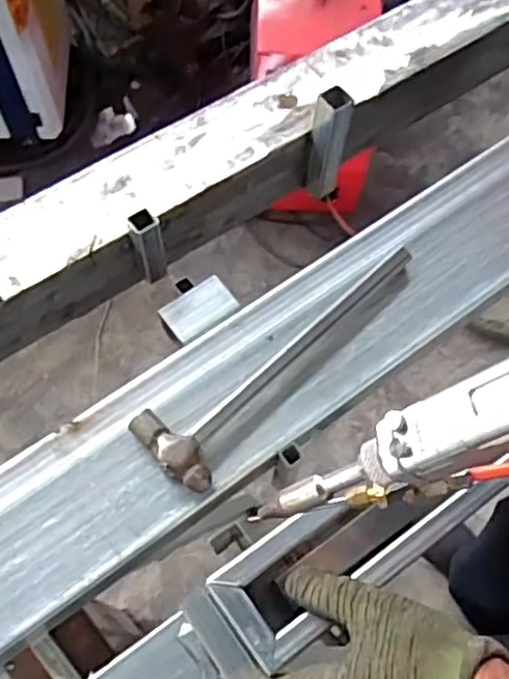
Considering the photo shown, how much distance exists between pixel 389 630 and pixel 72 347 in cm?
114.2

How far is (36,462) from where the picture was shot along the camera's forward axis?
646 millimetres

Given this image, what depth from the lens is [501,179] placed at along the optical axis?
2.679ft

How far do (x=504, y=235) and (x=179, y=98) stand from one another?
1.271m

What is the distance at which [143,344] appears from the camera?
58.22 inches

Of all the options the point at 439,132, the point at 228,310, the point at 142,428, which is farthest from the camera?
the point at 439,132

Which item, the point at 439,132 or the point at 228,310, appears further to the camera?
the point at 439,132

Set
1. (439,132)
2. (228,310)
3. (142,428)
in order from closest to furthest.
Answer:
1. (142,428)
2. (228,310)
3. (439,132)

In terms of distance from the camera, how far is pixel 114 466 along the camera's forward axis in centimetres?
64.9

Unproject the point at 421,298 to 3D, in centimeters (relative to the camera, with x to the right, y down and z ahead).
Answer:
(18.0, -4.2, 73.6)

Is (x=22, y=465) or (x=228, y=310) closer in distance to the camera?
(x=22, y=465)

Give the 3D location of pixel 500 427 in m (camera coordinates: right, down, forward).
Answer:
(0.115, 0.042, 0.315)

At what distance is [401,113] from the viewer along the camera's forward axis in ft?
2.841

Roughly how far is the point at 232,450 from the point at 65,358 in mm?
880

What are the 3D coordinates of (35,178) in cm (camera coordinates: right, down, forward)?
(-51.9, -37.8, 164.6)

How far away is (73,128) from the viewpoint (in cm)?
163.9

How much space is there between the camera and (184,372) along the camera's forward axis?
2.272 feet

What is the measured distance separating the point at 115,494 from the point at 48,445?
0.272 ft

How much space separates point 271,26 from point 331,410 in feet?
3.317

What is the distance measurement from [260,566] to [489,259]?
0.459 metres

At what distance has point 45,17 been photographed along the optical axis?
153.6 cm

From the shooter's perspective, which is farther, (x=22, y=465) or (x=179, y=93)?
(x=179, y=93)

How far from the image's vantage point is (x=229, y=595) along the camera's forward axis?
19.04 inches
